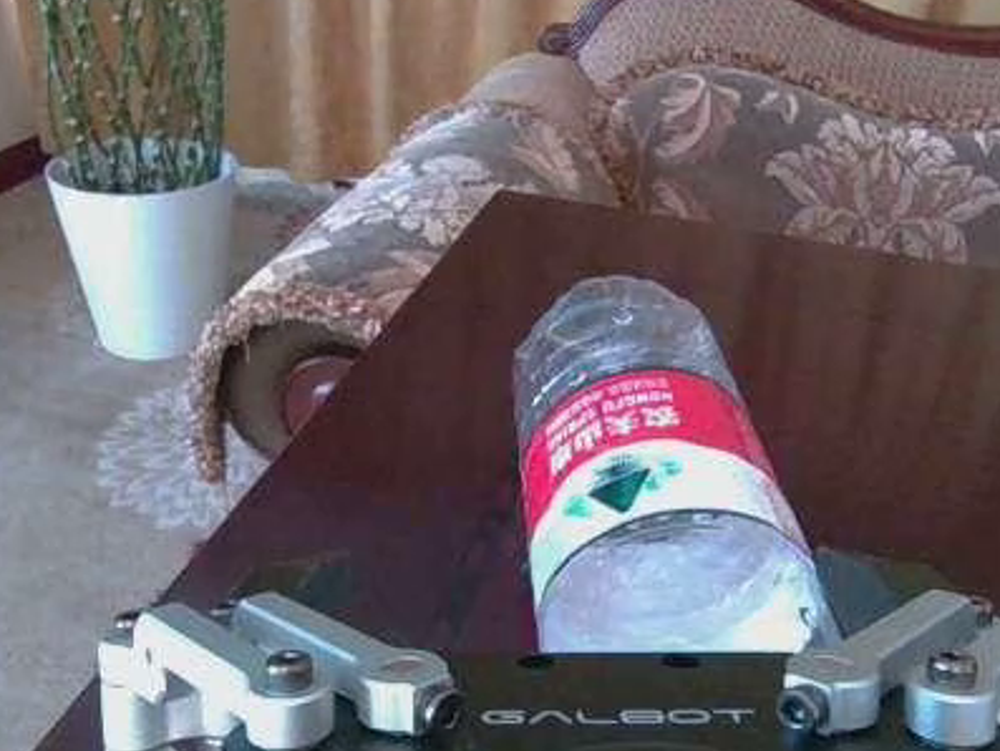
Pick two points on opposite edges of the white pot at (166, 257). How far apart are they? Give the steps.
Actual size ≈ 26.6 cm
Edge pixels: (74, 260), (227, 256)
Size in the image = √((227 - 74)² + (260 - 256)²) = 153 px
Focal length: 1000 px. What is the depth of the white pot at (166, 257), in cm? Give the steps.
Distance = focal length × actual size / size in the image = 1000 × 26.6 / 153 = 173.9 cm
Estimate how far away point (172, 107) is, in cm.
174.3
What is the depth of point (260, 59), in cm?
234.8
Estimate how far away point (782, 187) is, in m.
1.35
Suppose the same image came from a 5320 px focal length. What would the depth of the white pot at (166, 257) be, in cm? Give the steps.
Distance = focal length × actual size / size in the image = 5320 × 26.6 / 153 = 924.9 cm
